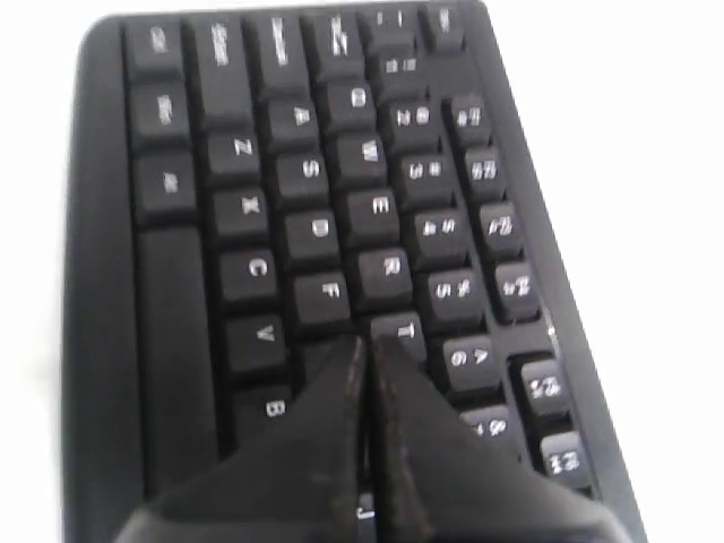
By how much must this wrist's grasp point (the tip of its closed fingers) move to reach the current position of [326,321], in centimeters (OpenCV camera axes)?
(-1.1, -1.4, 3.2)

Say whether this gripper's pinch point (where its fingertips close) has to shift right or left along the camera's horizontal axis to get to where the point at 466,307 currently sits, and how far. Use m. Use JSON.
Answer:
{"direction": "right", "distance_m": 0.028}

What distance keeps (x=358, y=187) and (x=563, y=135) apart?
0.092 meters

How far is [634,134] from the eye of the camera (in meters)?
0.217

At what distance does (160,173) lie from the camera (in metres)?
0.161

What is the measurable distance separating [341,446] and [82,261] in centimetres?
11.3

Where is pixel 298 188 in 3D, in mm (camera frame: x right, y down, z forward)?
(-19, -18, 164)

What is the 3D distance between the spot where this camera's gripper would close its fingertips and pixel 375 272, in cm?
4.7

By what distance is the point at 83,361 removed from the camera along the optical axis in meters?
0.146

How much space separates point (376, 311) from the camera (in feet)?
0.514

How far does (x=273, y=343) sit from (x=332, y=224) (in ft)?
0.125

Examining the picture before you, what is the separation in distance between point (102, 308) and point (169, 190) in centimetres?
3.7

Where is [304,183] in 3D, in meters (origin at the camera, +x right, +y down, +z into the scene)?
(-0.017, -0.019, 0.165)

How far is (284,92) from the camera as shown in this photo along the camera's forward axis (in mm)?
176

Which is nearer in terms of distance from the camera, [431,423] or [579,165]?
[431,423]

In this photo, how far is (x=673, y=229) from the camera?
0.674 ft

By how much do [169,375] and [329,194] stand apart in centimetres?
6.7

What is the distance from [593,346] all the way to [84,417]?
0.152 meters

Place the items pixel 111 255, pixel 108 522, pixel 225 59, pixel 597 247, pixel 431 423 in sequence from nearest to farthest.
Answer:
pixel 431 423
pixel 108 522
pixel 111 255
pixel 225 59
pixel 597 247

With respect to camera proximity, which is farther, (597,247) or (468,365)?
(597,247)

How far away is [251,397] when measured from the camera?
0.143 meters

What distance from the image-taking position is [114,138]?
166 millimetres

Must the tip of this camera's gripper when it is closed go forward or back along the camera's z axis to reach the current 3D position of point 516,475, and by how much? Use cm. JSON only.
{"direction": "back", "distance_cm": 5.5}

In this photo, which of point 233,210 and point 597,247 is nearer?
point 233,210

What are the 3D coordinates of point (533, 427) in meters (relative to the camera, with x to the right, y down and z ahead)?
(0.046, 0.048, 0.151)

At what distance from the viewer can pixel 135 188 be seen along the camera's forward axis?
6.33 inches

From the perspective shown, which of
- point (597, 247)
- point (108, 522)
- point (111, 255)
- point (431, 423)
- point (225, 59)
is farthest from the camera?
point (597, 247)
